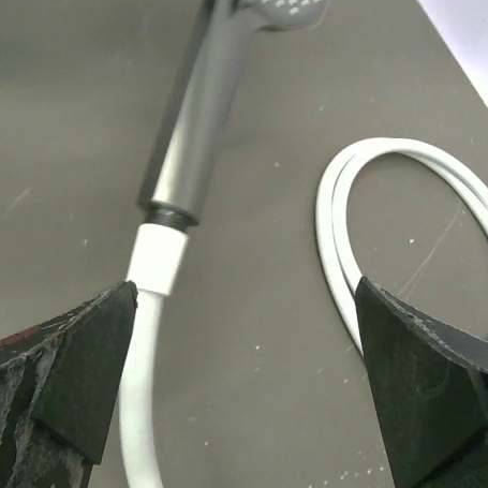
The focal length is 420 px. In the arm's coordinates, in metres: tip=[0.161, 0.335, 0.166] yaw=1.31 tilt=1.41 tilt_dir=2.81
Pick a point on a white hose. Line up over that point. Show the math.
White hose: at (343, 274)
Spot straight below the gripper: (149, 372)
Offset right in the picture ≈ 0.153 m
Offset up in the picture ≈ 0.094 m
Picture right, in the arm's axes = (cos(yaw), sin(yaw)) = (cos(1.31), sin(1.31)) = (0.258, 0.966)
Picture up, in the arm's axes = (-sin(yaw), cos(yaw)) = (-0.966, 0.258)
Move = offset right × picture right + offset up × picture up = 0.153 × (0.258, 0.966) + 0.094 × (-0.966, 0.258) = (-0.051, 0.172) m
Goal = tip + move = (0.161, 0.335) + (-0.051, 0.172) = (0.110, 0.507) m
Distance to move = √((-0.051)² + 0.172²) = 0.179 m
Already lined up (within 0.02 m)? 0.179 ≥ 0.02, so no
